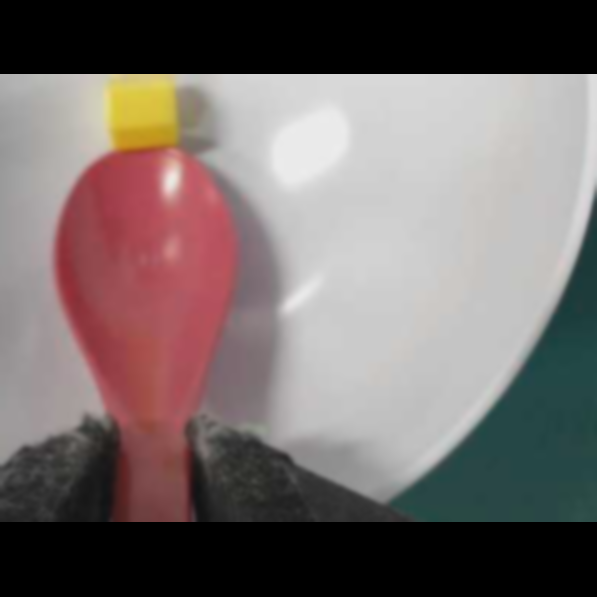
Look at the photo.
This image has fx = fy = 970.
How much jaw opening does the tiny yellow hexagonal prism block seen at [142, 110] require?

Roughly 1.6 centimetres

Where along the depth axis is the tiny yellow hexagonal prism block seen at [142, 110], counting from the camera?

Roughly 21.0 centimetres

